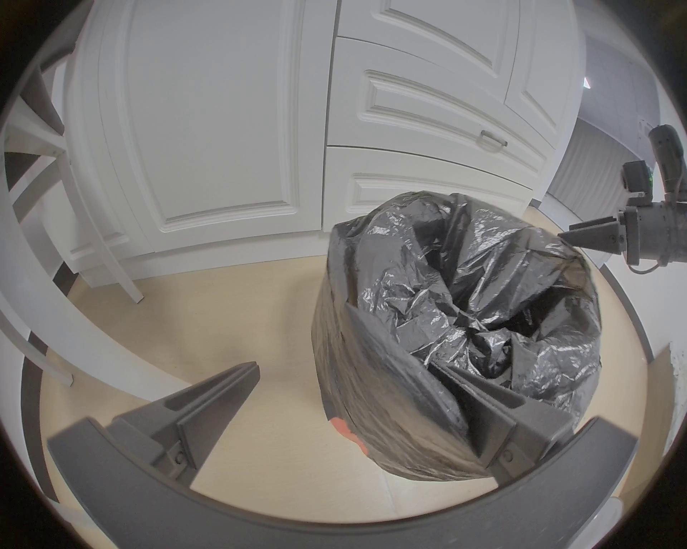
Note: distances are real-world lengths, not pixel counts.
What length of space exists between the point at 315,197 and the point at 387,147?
167mm

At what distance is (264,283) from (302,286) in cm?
8.7

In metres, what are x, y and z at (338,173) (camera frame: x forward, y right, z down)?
(0.318, -0.008, -0.188)

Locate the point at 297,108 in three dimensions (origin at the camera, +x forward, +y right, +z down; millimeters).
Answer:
(219, -70, -255)

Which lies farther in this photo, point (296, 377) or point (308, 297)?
point (308, 297)

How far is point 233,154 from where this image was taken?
243 mm

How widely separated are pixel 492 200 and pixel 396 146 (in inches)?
15.47

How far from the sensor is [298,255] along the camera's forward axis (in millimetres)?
453

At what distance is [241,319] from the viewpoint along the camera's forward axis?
33.2cm

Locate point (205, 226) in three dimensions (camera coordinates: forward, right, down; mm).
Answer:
(315, -278, -99)

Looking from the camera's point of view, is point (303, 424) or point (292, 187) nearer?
point (303, 424)

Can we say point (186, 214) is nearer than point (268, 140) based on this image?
No

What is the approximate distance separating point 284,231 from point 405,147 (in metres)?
0.298

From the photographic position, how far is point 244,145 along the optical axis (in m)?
0.238

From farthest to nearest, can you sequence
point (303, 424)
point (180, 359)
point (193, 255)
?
point (193, 255)
point (180, 359)
point (303, 424)

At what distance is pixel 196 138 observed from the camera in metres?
0.202

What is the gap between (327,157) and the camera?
0.952 ft

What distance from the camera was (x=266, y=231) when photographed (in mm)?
369

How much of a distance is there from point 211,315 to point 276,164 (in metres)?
0.319

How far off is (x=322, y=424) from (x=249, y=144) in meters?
0.450

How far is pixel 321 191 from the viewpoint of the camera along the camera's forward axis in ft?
1.104

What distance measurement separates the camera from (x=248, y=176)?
0.278 m

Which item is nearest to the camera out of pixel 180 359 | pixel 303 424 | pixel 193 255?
pixel 303 424
